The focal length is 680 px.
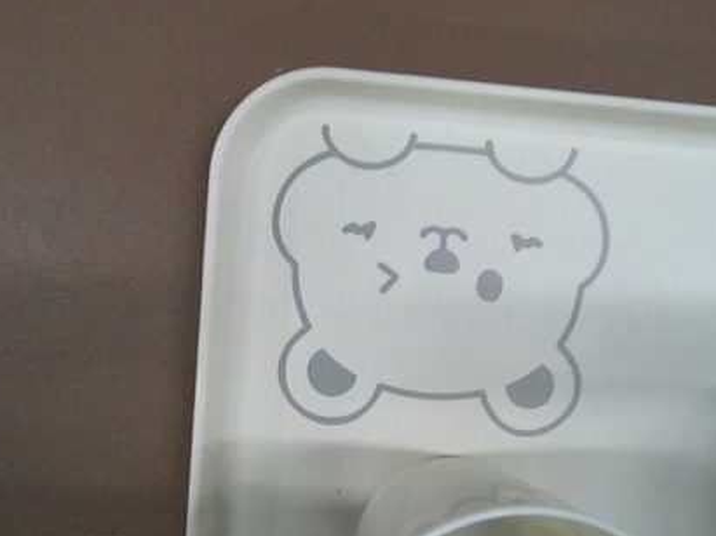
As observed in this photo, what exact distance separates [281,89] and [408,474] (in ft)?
0.393

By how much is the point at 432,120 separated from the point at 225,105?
0.063 m

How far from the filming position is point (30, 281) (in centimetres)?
20.6

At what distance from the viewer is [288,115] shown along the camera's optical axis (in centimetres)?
20.5

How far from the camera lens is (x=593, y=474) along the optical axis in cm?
20.7

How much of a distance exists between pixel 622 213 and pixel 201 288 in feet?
0.435

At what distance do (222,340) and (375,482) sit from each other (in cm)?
6.4

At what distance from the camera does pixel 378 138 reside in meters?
0.208

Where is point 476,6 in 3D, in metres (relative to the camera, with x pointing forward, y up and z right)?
(0.215, 0.081, 0.037)

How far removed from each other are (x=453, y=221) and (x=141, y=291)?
0.097 m

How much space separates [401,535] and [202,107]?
0.137 meters

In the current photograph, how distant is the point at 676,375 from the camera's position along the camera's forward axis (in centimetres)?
21.0

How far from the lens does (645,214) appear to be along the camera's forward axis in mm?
211

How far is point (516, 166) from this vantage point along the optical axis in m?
0.210

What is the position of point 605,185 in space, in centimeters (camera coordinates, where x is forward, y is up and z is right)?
(21.1, 2.5, 7.7)

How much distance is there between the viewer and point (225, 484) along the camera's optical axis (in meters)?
0.201

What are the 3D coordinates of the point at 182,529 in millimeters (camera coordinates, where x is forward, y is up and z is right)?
(204, -81, -55)

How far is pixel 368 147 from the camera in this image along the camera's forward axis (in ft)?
0.681
